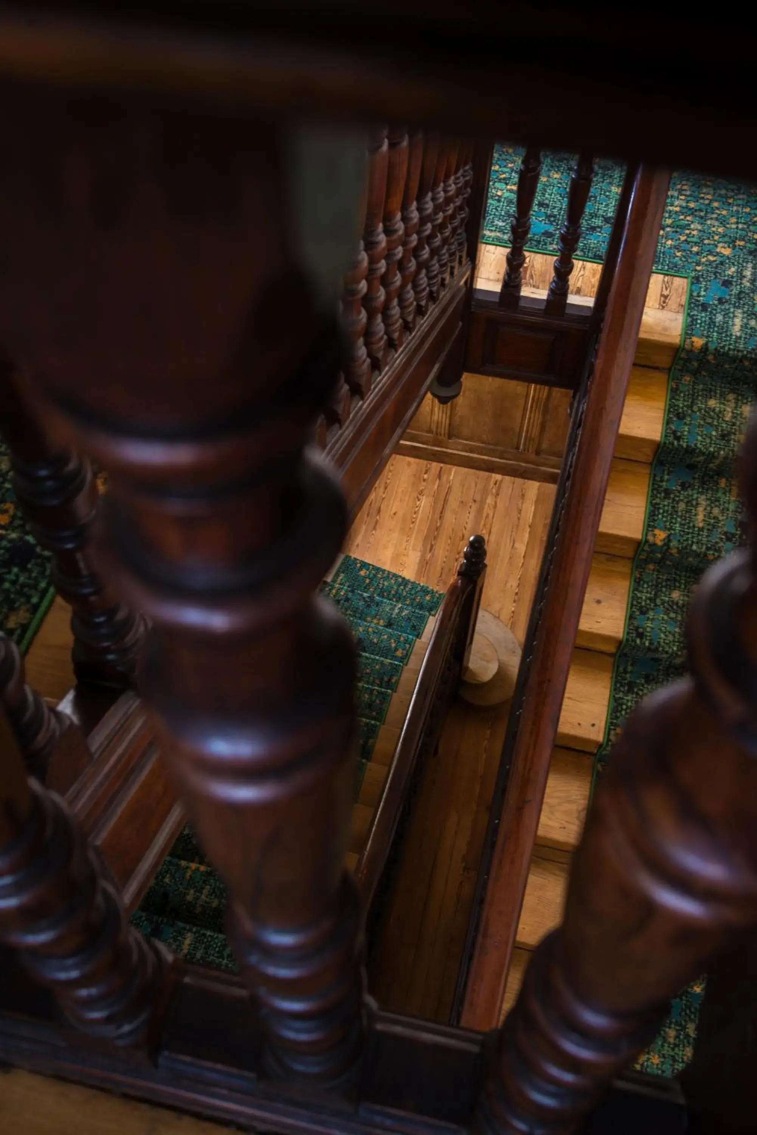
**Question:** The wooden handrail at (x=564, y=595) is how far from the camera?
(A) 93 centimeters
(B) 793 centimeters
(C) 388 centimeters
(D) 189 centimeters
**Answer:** C

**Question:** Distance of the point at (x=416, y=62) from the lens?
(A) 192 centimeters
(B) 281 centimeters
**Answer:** A

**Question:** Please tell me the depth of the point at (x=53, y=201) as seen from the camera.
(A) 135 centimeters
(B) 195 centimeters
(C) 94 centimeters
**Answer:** B

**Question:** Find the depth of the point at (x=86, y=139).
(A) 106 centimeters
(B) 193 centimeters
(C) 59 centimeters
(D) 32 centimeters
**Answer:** B

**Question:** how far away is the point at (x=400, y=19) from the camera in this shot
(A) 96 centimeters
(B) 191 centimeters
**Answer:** B

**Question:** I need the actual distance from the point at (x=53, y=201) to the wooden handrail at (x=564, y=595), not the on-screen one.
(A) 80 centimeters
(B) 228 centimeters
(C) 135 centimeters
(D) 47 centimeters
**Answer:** B

